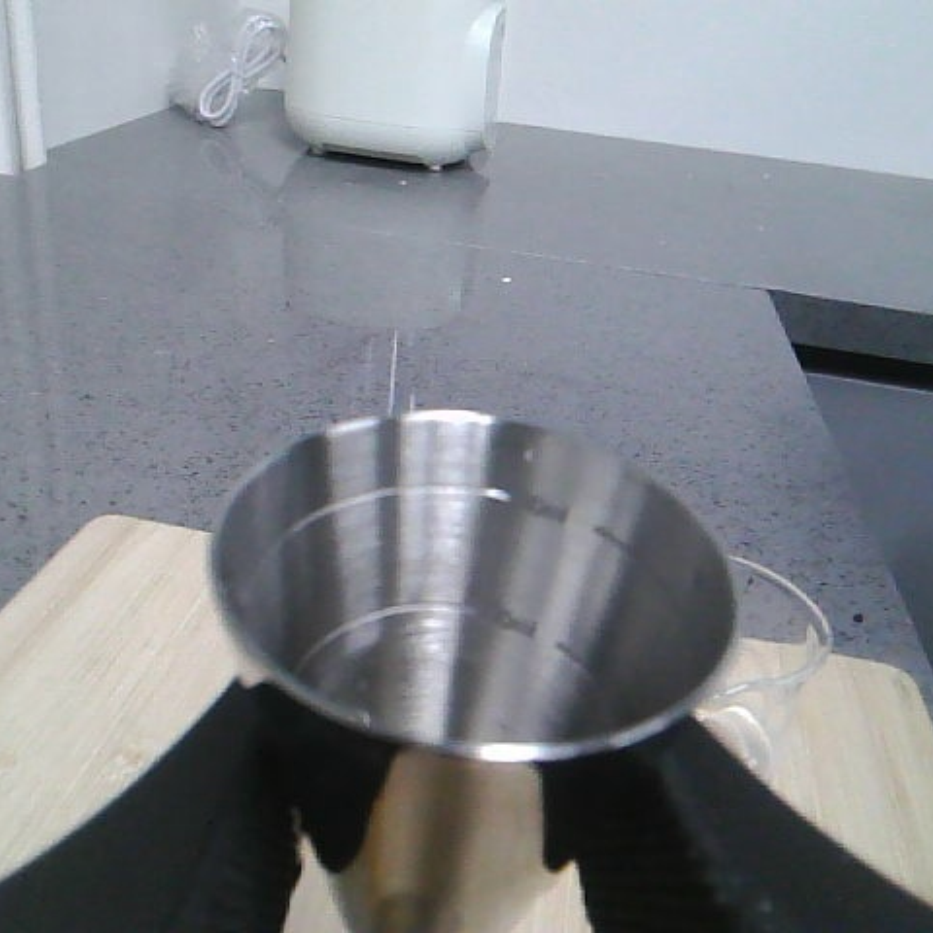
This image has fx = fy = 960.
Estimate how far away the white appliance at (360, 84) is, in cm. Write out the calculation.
True size ≈ 20.3 cm
Endpoints: (286, 84), (496, 84)
Size in the image = 496 - 286 = 210 px
Distance = focal length · true size / size in the image = 960 · 20.3 / 210 = 92.8 cm
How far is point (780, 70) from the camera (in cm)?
117.5
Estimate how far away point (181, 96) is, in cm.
102.6
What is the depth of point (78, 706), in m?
0.251
